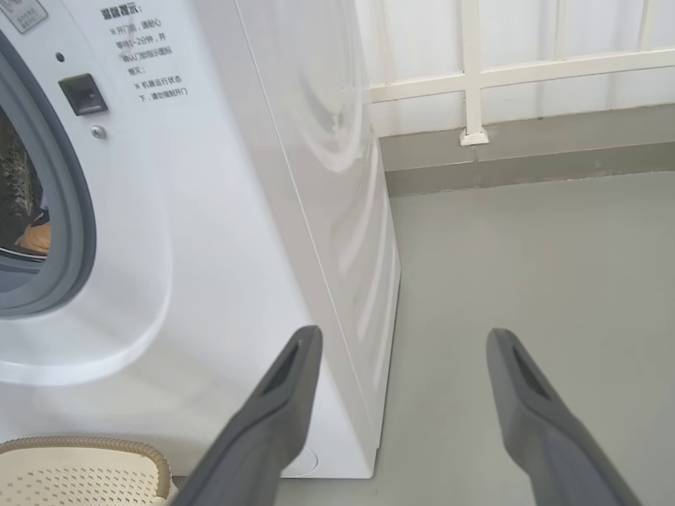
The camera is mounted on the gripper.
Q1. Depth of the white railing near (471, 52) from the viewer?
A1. Somewhere near 82.0 cm.

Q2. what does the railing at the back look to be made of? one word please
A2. metal

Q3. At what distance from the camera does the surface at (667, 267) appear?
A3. Roughly 57.0 cm.

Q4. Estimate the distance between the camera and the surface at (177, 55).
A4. Looks like 21.0 cm.

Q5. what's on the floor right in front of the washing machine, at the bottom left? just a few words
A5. a cream basket with holes

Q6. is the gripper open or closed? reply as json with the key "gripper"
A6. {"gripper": "open"}

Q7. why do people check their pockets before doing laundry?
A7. so things like tissues, coins or keys don't go through the wash and make a mess or get damaged.

